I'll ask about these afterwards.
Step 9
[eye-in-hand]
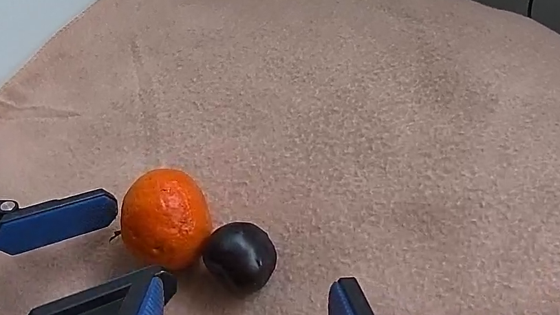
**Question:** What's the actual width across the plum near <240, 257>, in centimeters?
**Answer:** 2.7 centimetres

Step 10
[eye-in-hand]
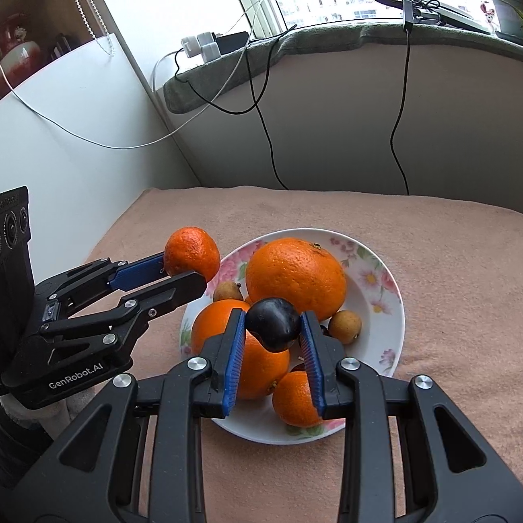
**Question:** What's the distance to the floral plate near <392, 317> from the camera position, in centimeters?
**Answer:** 14.9 centimetres

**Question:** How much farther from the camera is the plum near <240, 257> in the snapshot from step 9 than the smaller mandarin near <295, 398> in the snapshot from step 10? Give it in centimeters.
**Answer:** 3.4 centimetres

